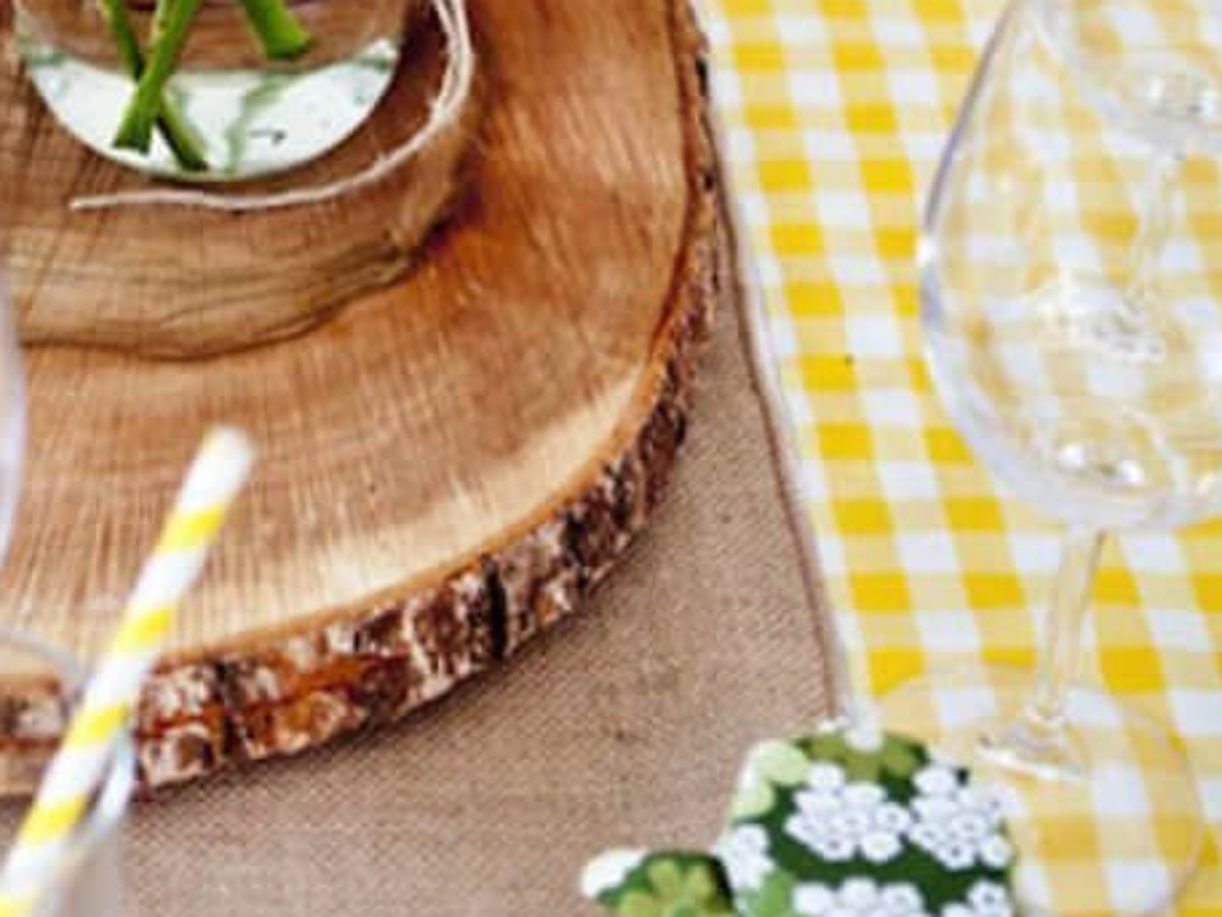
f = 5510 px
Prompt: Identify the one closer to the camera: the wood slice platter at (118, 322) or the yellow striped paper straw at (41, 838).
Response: yellow striped paper straw

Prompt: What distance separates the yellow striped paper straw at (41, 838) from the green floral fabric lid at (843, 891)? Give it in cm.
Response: 18.3

